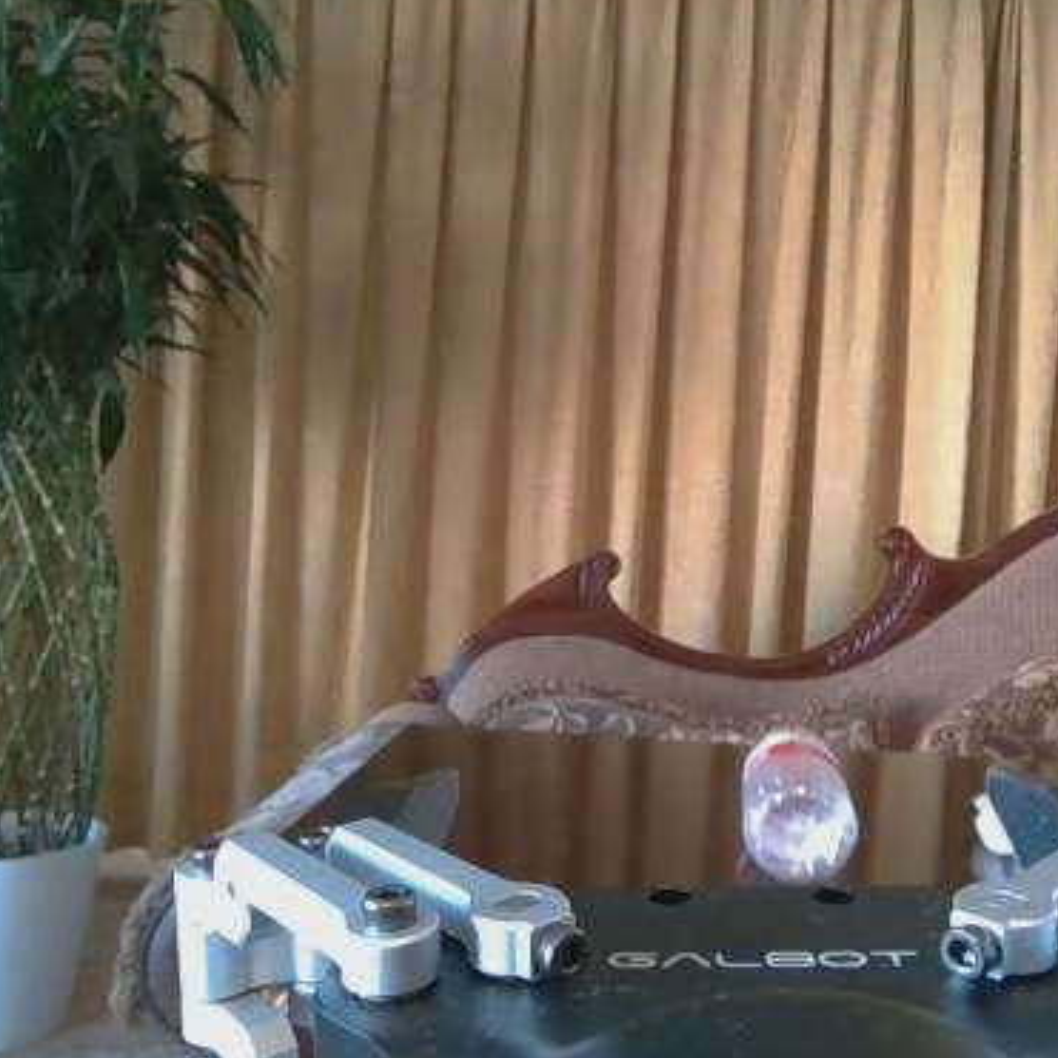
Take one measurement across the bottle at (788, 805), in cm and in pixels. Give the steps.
Actual span ≈ 5.9 cm
Endpoints: (742, 805), (851, 805)
Apparent span = 851 - 742 = 109 px
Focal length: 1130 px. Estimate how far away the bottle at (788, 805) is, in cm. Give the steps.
Depth = focal length × actual span / apparent span = 1130 × 5.9 / 109 = 61.2 cm
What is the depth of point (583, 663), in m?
2.057
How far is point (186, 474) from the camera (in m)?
2.656
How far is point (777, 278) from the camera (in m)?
2.649
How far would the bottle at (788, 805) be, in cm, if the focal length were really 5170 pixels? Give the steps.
Depth = focal length × actual span / apparent span = 5170 × 5.9 / 109 = 279.8 cm
